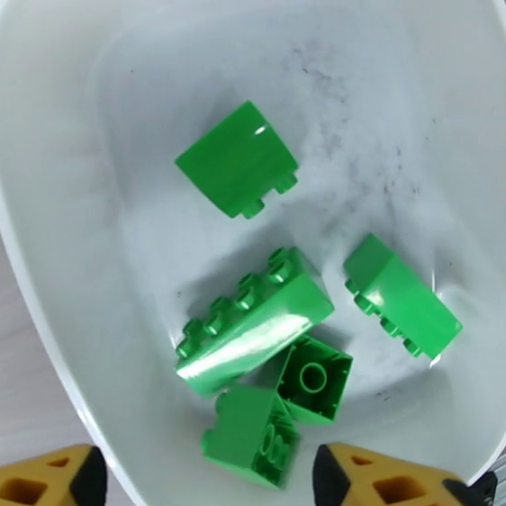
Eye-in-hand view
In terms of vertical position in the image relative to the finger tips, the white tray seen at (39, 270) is further up.
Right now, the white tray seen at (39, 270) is 77 millimeters from the gripper tips.
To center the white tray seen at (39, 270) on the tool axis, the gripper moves 56 millimeters left and 38 millimeters up.
